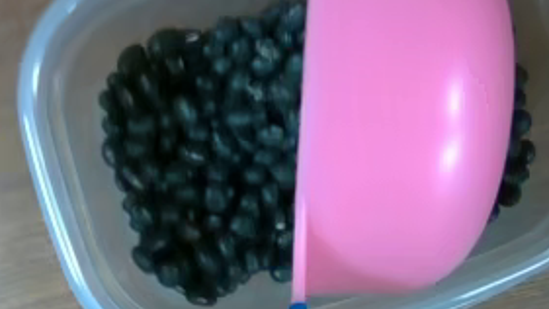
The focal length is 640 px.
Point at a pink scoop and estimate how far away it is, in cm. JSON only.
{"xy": [409, 81], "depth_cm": 9.4}
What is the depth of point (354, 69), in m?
0.094
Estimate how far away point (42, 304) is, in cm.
24.2
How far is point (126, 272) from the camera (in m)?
0.187
